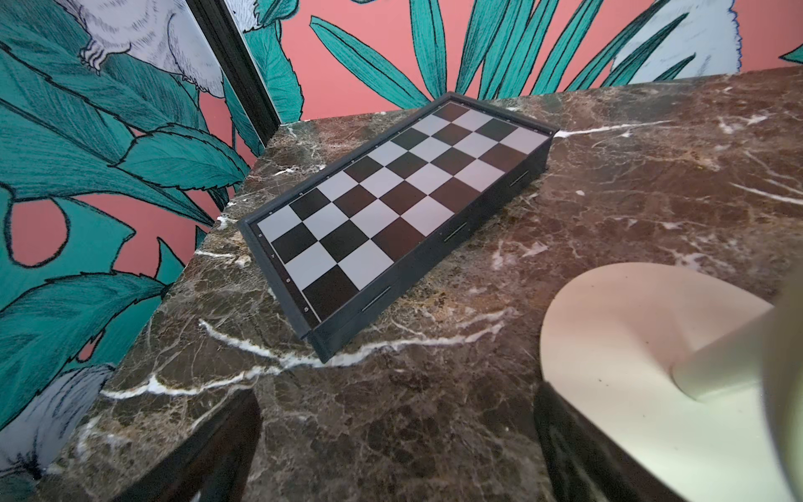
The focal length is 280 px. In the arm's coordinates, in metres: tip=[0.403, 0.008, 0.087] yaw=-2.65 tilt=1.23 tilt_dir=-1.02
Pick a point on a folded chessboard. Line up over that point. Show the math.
Folded chessboard: at (391, 205)
Spot straight below the gripper: (416, 447)
Gap right in the image ≈ -0.008 m
Gap up in the image ≈ 0.138 m
Image right, in the arm's axes = (cos(yaw), sin(yaw)) = (cos(-2.65), sin(-2.65)) = (-0.882, -0.472)
Image up, in the arm's axes = (-sin(yaw), cos(yaw)) = (0.472, -0.882)
Move = gap right × image right + gap up × image up = -0.008 × (-0.882, -0.472) + 0.138 × (0.472, -0.882) = (0.072, -0.118) m
Target = tip + move = (0.403, 0.008) + (0.072, -0.118) = (0.475, -0.110) m
Length of the move = √(0.072² + (-0.118)²) = 0.138 m
Already lined up (within 0.02 m)? 0.138 ≥ 0.02, so no
